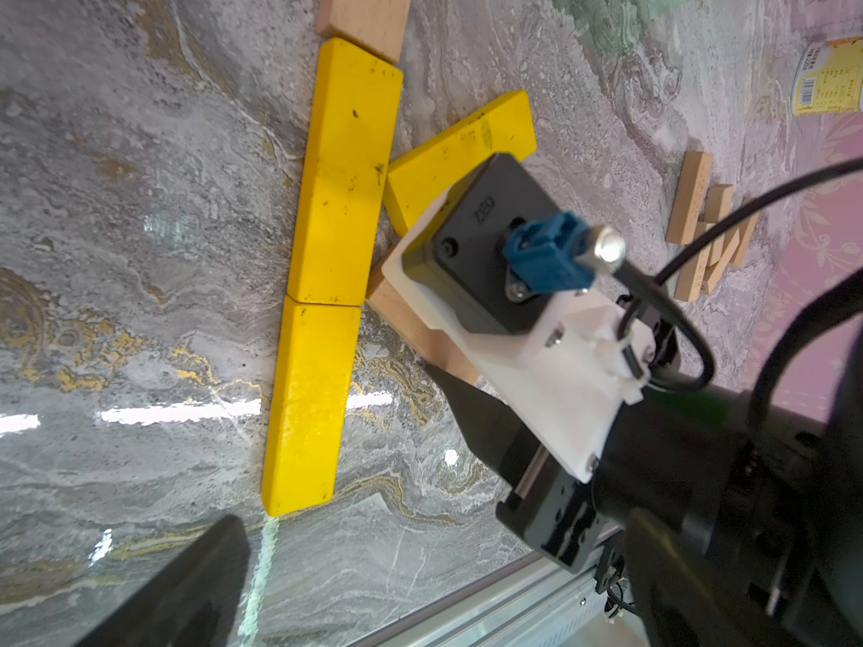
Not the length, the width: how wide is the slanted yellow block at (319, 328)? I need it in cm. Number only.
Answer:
3.1
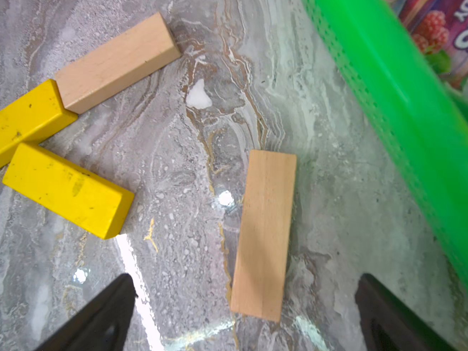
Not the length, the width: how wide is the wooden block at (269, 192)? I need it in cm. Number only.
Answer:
2.8
